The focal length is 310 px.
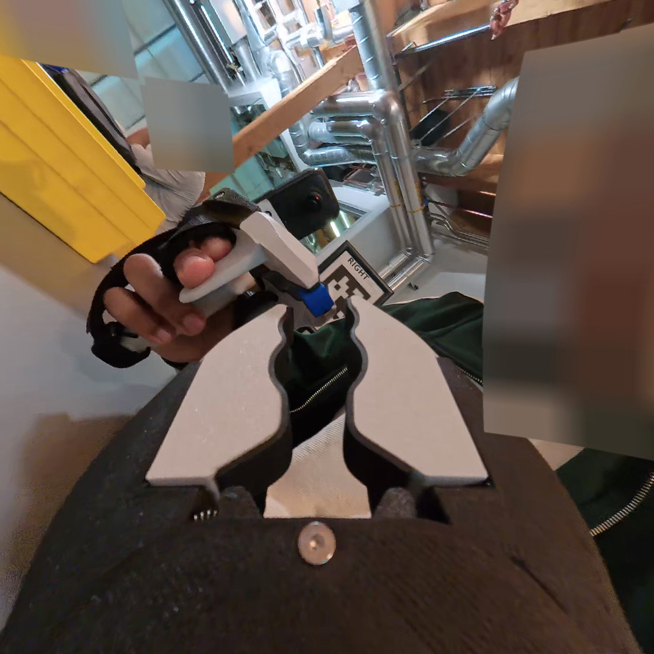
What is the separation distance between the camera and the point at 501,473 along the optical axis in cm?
6.4

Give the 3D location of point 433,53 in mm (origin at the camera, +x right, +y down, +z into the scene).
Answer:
(934, -2398, 2793)

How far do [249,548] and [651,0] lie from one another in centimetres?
300.3

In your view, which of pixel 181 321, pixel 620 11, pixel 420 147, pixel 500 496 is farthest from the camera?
pixel 420 147

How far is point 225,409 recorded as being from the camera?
0.255 feet

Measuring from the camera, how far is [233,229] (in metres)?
0.17

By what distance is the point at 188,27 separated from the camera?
474.1 centimetres

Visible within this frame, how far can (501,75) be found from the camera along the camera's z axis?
2548 mm

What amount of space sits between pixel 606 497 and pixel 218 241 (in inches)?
13.13

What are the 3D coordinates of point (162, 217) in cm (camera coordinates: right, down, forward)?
(-19.2, -12.7, 36.4)

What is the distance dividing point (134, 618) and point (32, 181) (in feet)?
1.34

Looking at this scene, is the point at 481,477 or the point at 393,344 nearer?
the point at 481,477

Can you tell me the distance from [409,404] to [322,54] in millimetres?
4575

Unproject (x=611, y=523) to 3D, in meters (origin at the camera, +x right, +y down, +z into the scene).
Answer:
(0.208, 0.144, 0.231)

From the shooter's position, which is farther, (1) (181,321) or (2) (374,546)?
(1) (181,321)

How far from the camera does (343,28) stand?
2.63 metres

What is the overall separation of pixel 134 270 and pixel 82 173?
23.4cm

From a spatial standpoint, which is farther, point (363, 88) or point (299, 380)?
point (363, 88)

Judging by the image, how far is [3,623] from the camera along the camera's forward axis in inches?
3.67

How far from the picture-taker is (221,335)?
0.22 m

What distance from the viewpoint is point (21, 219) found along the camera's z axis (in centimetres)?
29.6

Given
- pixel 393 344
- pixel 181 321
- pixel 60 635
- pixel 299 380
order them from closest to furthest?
pixel 60 635, pixel 393 344, pixel 181 321, pixel 299 380

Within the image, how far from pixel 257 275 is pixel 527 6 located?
8.776ft
